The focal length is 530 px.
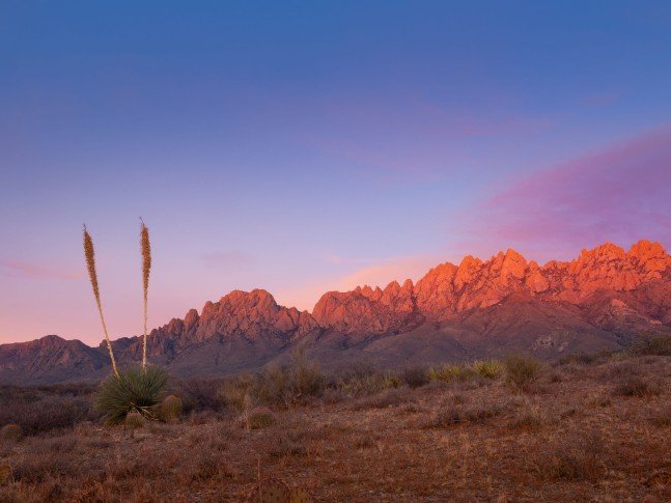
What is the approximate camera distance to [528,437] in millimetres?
10172

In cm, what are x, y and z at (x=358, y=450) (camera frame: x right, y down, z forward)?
(44, 389, 1032)

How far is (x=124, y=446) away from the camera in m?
12.1

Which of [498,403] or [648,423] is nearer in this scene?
[648,423]

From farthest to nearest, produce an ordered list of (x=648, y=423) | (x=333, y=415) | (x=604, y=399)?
(x=333, y=415) > (x=604, y=399) > (x=648, y=423)

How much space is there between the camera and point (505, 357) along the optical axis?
19.6 metres

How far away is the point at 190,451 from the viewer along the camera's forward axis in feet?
34.4

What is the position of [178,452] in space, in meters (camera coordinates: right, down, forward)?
(-3.10, 3.99, 10.44)

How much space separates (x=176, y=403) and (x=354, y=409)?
19.9 feet

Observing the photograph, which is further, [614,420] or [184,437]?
[184,437]

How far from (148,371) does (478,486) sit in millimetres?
13197

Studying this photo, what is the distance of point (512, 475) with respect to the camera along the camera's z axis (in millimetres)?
7878

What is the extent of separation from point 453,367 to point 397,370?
13.0ft

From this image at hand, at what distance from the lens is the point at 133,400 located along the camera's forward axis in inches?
664

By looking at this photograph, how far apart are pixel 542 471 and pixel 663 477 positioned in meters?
1.52

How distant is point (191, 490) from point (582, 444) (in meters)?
6.33

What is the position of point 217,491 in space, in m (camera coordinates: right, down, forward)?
(-1.80, 3.65, 8.03)

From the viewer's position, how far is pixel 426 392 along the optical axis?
18793mm

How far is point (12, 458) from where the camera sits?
10736 millimetres

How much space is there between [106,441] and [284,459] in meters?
5.39

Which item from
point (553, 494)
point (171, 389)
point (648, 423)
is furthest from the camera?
point (171, 389)

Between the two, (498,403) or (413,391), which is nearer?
(498,403)

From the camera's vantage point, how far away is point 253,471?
9.06 metres
